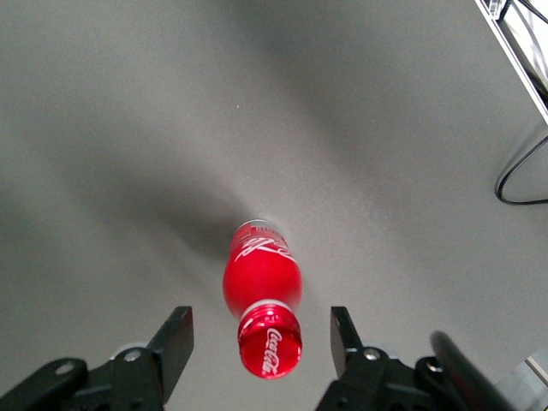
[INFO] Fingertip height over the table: 0.17 meters
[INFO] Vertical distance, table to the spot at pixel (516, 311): 0.00 meters
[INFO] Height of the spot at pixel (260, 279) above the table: 0.14 meters
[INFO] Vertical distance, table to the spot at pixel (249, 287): 0.15 meters
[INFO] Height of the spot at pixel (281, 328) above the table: 0.19 meters
